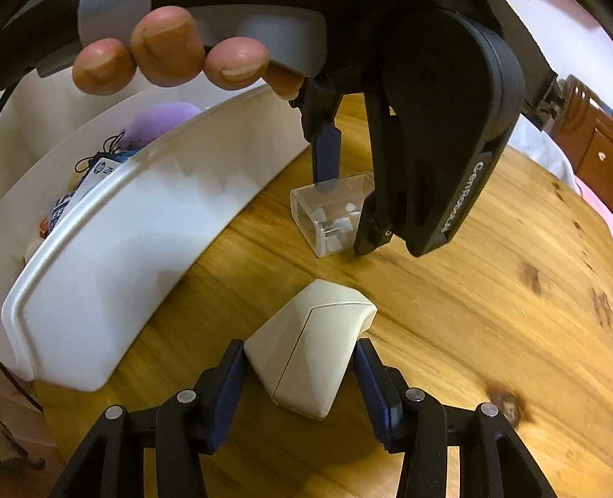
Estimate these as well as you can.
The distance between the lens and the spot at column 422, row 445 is 5 centimeters.
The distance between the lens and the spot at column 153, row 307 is 13 centimeters.
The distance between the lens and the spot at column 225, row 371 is 8 centimeters.
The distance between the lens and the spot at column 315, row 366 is 9 centimeters.
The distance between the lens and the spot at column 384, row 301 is 13 centimeters.
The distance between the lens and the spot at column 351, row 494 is 7 centimeters.
